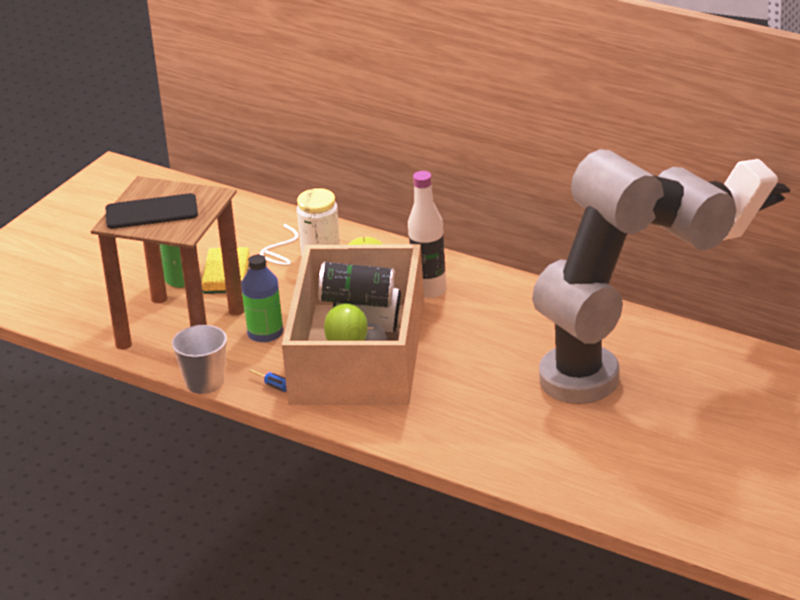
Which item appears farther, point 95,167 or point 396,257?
point 95,167

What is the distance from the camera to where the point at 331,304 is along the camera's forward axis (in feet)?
13.438

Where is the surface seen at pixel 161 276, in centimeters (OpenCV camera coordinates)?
(-41.7, -4.1, 411.5)

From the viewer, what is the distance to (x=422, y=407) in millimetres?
3834

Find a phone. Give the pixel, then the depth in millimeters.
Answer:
(151, 211), 3920 millimeters

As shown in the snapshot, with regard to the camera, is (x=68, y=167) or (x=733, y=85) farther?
(x=68, y=167)

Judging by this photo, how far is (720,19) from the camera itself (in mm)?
3896

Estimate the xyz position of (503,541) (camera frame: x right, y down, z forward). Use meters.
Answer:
(0.200, 0.468, 4.554)

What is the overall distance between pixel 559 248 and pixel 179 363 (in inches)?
32.44

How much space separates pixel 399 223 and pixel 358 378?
76.5 centimetres

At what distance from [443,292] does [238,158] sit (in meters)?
0.753

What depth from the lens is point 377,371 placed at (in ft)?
12.499

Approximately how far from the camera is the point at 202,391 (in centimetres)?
390.1

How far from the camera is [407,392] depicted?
3828mm

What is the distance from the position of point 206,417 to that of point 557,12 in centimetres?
134.6

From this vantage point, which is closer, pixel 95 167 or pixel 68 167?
pixel 95 167

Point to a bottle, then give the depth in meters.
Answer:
[428, 236], 4.030 meters

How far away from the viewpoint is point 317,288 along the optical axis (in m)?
4.080

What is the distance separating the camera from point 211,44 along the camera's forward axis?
4.567 metres
